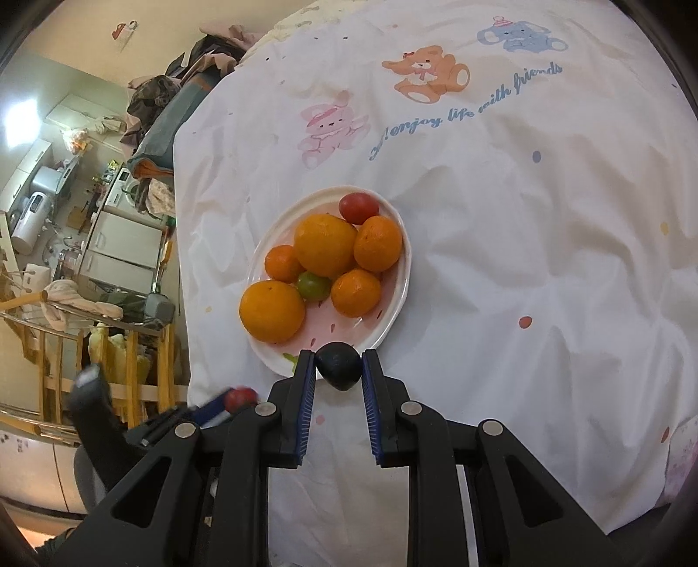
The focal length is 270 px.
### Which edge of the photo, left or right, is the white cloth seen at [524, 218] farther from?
Left

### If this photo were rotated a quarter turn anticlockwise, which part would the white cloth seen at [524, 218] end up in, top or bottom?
Top

